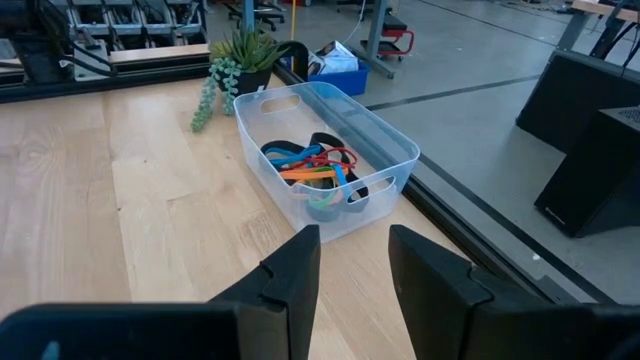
How far forward until the jaws are level with the small potted plant? (Unit: inches)
Answer:
16.8
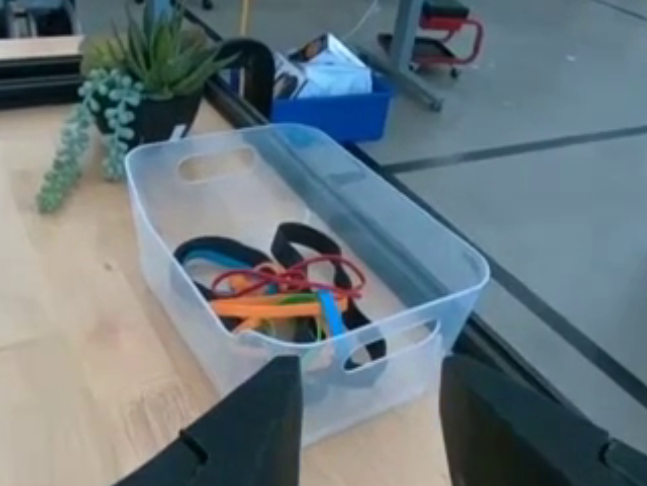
How far forward until the jaws are level with the small potted plant? (Unit: inches)
Answer:
16.9
